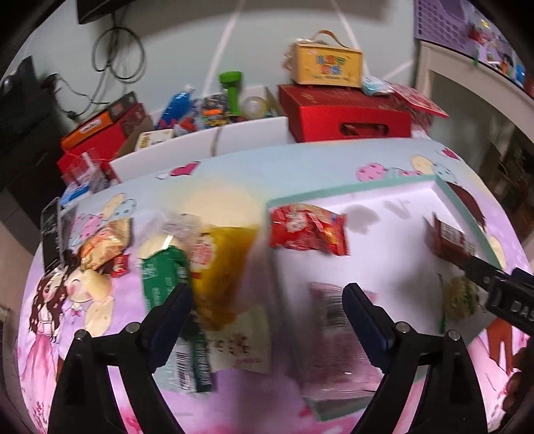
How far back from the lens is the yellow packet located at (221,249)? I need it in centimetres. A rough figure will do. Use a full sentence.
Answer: The yellow packet located at (221,249) is at a depth of 19 cm.
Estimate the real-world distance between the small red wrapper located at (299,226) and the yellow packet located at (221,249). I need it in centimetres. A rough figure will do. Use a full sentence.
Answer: The distance of the small red wrapper located at (299,226) from the yellow packet located at (221,249) is about 8 cm.
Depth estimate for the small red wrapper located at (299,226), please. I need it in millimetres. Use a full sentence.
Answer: The range from the camera to the small red wrapper located at (299,226) is 189 mm.
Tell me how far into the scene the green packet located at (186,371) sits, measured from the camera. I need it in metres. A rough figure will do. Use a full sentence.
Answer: The estimated depth of the green packet located at (186,371) from the camera is 0.12 m.
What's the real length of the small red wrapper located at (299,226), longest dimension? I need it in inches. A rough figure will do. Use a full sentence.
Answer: Lengthwise, the small red wrapper located at (299,226) comes in at around 3 in.
